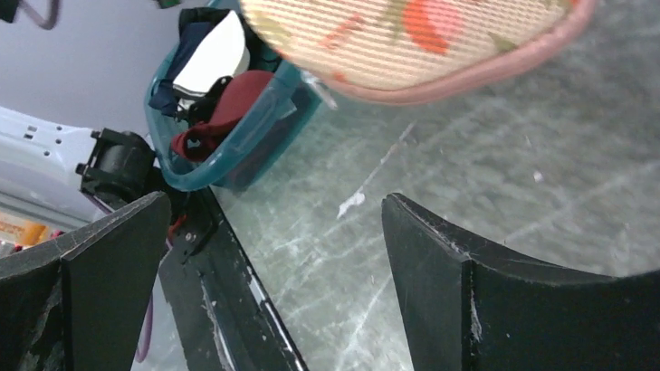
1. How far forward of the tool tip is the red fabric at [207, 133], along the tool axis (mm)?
230 mm
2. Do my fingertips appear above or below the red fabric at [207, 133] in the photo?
Below
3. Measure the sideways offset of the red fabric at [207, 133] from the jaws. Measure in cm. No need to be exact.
Left: 9 cm
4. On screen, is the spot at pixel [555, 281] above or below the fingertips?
Below
